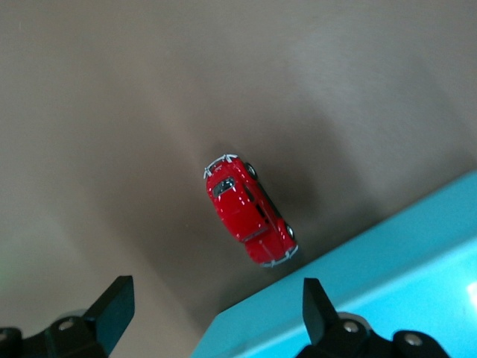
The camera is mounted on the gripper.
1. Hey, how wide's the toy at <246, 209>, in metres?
Around 0.049 meters across.
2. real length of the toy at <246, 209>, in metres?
Around 0.115 meters, longest side.
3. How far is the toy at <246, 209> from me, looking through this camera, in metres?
The toy at <246, 209> sits about 0.251 meters away.
